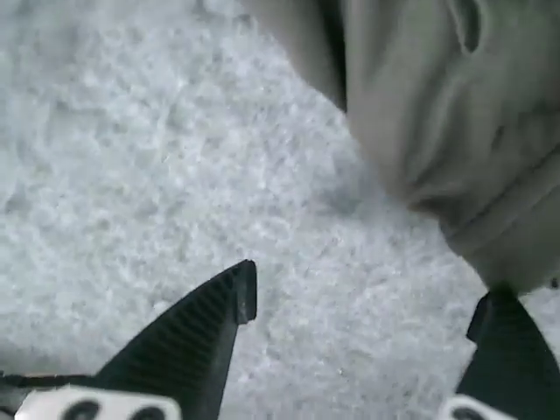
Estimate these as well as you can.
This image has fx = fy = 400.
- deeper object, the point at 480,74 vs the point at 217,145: point at 217,145
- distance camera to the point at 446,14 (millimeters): 102
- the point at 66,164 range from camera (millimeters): 153
